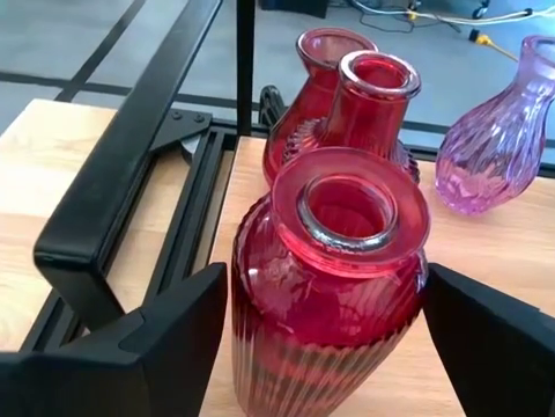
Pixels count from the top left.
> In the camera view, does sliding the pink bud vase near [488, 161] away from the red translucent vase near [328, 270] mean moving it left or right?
Right.
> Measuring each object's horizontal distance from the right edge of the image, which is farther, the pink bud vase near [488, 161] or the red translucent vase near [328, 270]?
The red translucent vase.
